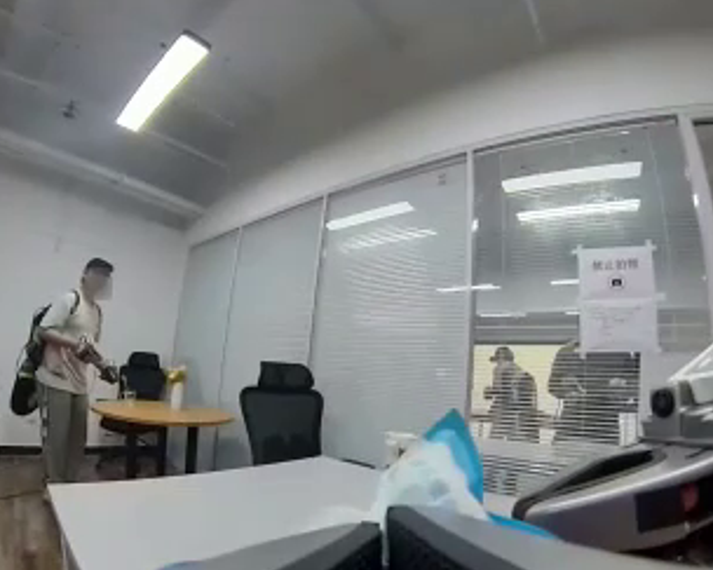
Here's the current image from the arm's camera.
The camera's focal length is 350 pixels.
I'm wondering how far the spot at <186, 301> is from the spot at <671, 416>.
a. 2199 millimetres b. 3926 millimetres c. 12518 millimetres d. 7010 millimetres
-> b
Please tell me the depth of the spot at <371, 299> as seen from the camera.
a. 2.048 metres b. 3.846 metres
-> a
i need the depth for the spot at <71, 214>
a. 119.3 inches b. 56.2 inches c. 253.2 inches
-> a
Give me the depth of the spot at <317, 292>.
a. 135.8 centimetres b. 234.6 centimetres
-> b
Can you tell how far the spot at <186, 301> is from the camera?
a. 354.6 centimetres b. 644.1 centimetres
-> a
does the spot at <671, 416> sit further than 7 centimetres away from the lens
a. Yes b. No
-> a
